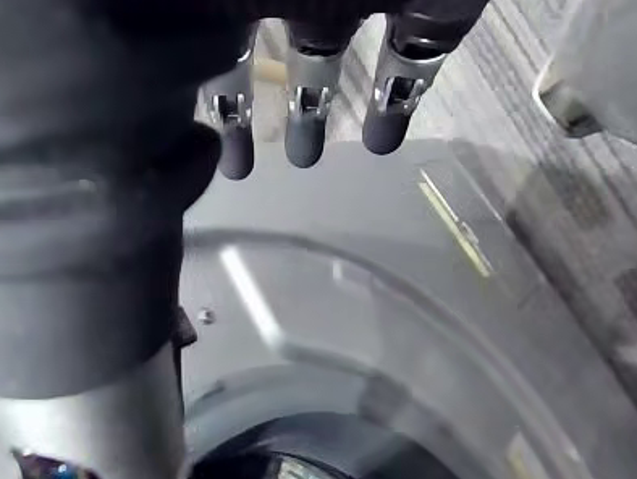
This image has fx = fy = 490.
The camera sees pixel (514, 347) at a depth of 374 mm.
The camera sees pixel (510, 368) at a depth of 353 mm.
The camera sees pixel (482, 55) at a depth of 507 mm.
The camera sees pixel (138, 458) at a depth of 66 mm.
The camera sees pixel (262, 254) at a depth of 252 mm.
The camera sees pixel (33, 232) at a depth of 46 mm.
